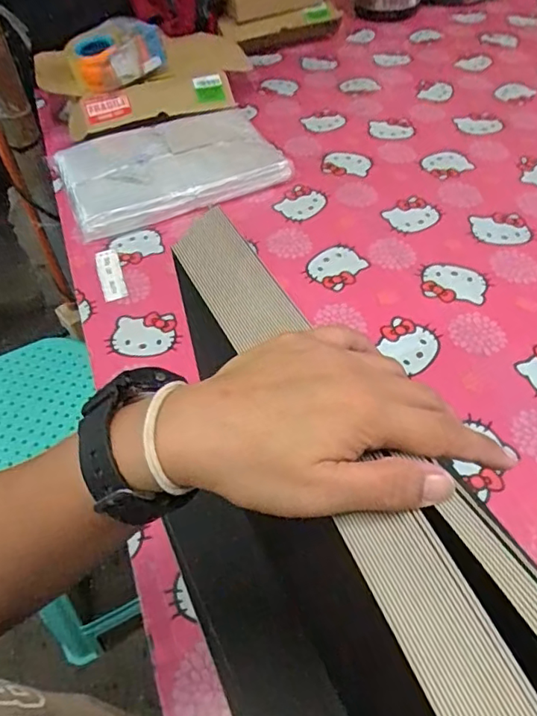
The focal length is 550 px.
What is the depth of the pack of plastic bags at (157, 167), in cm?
88.4
